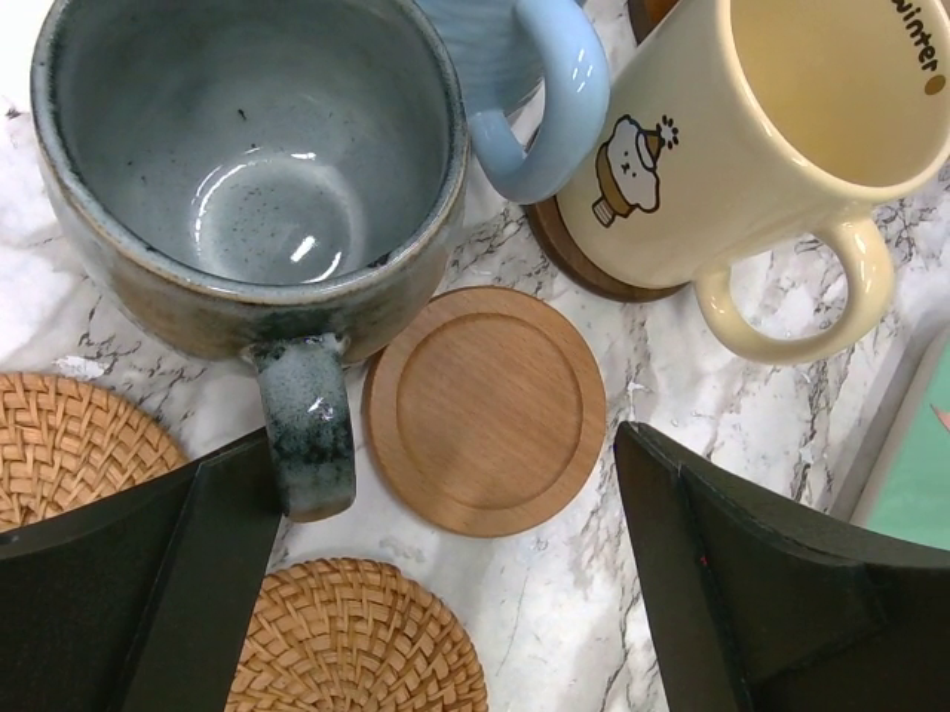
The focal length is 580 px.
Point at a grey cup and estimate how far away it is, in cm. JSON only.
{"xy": [256, 162], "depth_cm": 18.5}
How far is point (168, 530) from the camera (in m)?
0.090
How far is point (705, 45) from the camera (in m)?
0.140
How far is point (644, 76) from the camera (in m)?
0.165
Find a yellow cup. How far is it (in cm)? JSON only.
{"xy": [736, 125], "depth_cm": 14.0}
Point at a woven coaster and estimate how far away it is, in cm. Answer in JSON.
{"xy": [348, 637], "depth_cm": 18.7}
